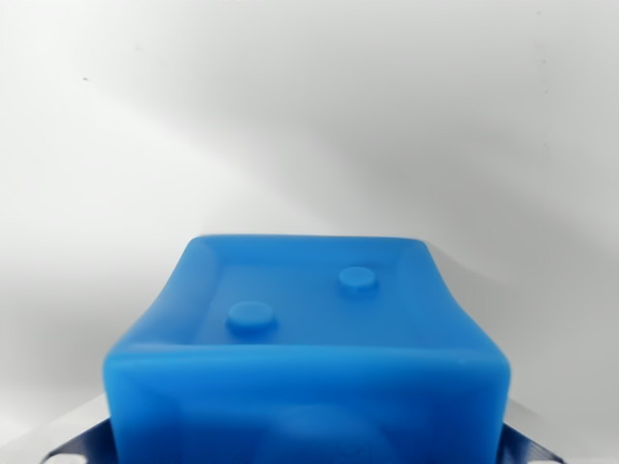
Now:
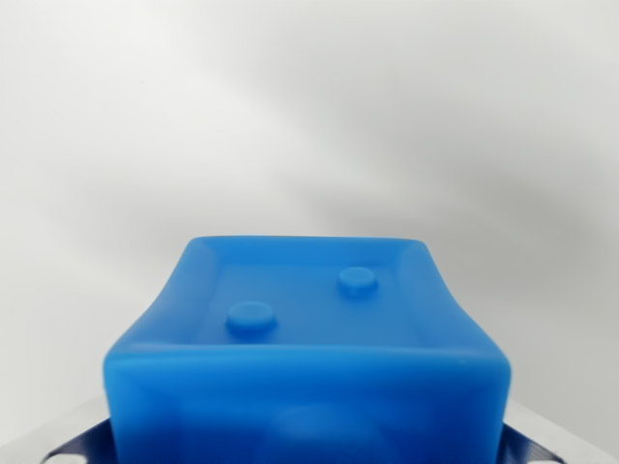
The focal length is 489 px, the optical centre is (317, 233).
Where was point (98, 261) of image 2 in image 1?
[20, 383]
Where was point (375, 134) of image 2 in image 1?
[502, 170]
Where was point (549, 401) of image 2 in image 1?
out of view
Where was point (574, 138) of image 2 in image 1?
out of view
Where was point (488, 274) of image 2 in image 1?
out of view
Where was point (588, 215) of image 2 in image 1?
out of view
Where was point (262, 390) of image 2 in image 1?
moved
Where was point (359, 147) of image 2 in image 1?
[471, 192]
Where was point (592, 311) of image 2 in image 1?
out of view
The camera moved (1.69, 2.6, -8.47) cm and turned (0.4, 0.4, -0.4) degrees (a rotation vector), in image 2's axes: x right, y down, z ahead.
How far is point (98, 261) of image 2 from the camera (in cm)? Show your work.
Match in image 1: (20, 383)
Lens distortion: small
With the camera's turn undone = (20, 383) rotated by (-0.4, -0.4, 0.4) degrees = (14, 385)
Disparity in y = 385 - 261 = 124 px
Pixels from centre = 385 - 233 = 152 px
Depth = (focal length × move down - pixels from centre × move ahead) / disparity = (489 × 2.6 - 152 × (-8.47)) / 124 = (1271.4 - (-1287.44)) / 124 = 2558.84 / 124 = 20.6 cm
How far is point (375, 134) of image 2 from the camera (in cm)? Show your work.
Match in image 1: (502, 170)
Lens distortion: small
With the camera's turn undone = (502, 170) rotated by (-0.4, -0.4, 0.4) degrees = (498, 175)
Disparity in x = 498 - 375 = 123 px
Pixels from centre = 498 - 317 = 181 px
Depth = (focal length × move right - pixels from centre × move ahead) / disparity = (489 × 1.69 - 181 × (-8.47)) / 123 = (826.41 - (-1533.07)) / 123 = 2359.48 / 123 = 19.2 cm
